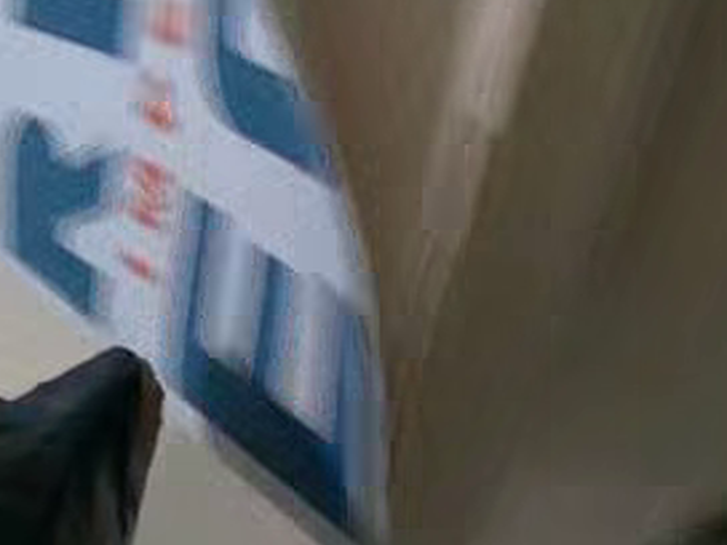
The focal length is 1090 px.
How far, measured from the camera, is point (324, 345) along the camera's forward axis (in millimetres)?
107

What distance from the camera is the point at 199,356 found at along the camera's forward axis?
4.81 inches

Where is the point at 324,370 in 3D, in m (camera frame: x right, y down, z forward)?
(-0.004, 0.009, 0.108)

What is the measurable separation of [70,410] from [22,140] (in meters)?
0.07

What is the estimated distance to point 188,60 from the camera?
0.12 m

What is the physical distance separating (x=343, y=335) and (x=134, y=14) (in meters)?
0.05

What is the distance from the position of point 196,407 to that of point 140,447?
0.02m

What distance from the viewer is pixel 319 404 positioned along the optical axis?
10.9 cm

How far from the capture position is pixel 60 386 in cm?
9.8

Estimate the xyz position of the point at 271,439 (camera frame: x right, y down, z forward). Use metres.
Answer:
(-0.010, 0.017, 0.115)

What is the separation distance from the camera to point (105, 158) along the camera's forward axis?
0.13m

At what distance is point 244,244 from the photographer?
0.11 meters

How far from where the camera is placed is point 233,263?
0.375ft

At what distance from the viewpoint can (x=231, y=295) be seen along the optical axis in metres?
0.12

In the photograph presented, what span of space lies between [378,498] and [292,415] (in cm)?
1.2

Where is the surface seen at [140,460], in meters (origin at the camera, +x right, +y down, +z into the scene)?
(-0.021, 0.017, 0.102)

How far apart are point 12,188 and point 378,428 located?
0.250 ft
